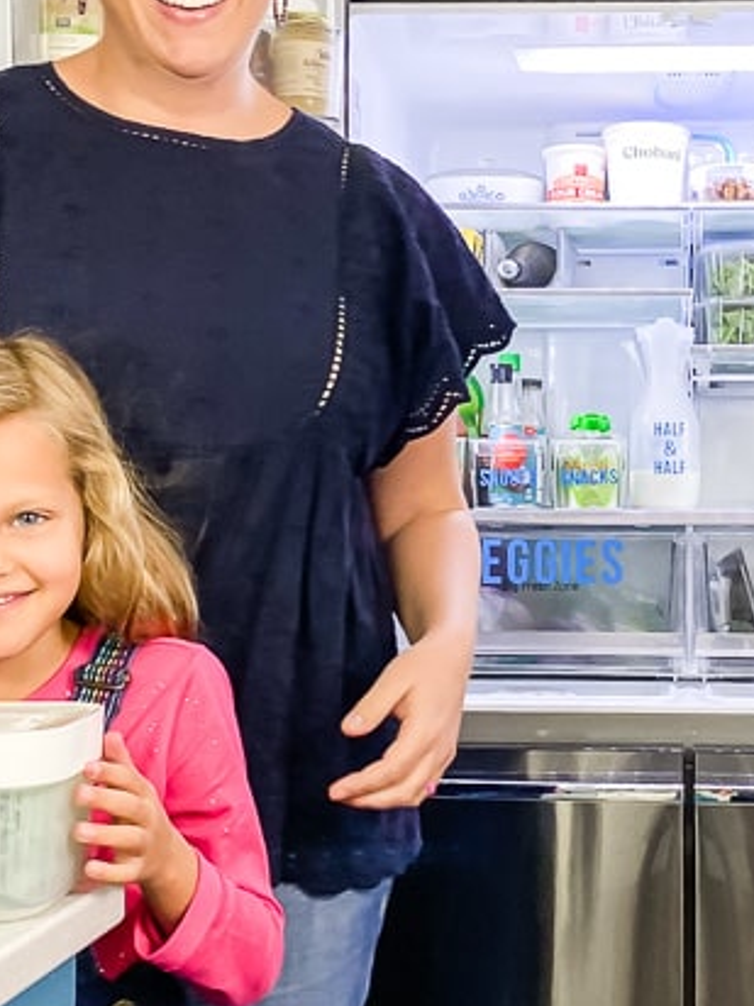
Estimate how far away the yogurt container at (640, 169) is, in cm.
219.7
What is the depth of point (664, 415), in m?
2.208
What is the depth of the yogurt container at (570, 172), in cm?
220.9
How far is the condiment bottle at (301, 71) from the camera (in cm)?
180.1
